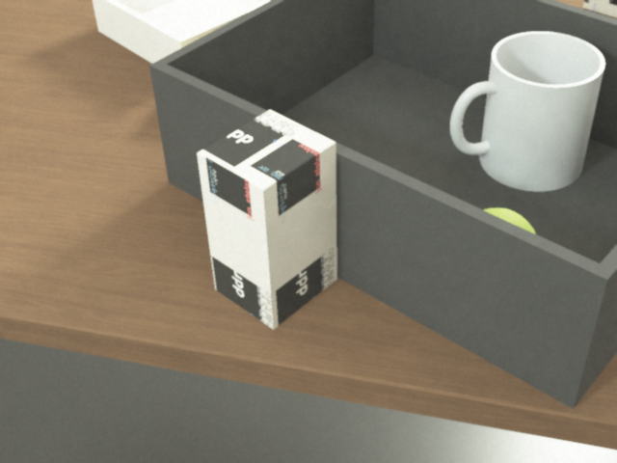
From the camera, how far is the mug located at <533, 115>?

Approximately 71.8cm.

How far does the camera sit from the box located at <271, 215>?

Approximately 58.8cm.

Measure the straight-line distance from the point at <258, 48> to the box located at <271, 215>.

Approximately 26.3cm.

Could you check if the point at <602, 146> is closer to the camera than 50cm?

No.

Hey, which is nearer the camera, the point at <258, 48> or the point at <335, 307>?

The point at <335, 307>.

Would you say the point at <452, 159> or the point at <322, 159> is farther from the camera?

The point at <452, 159>.

